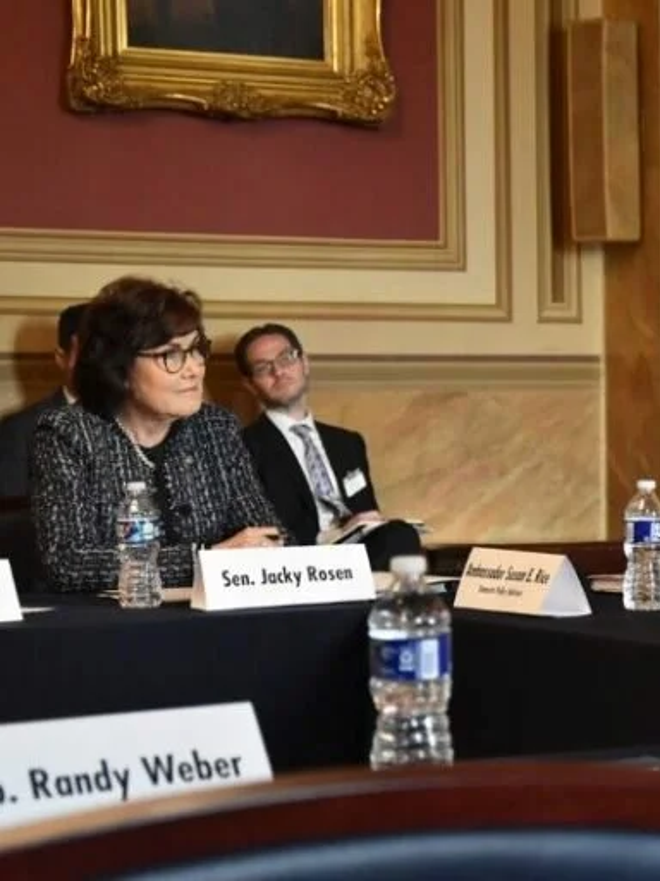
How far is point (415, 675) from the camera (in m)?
3.102
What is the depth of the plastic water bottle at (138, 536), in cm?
546.8
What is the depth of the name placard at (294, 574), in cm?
525.9
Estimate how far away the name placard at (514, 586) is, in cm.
511.8
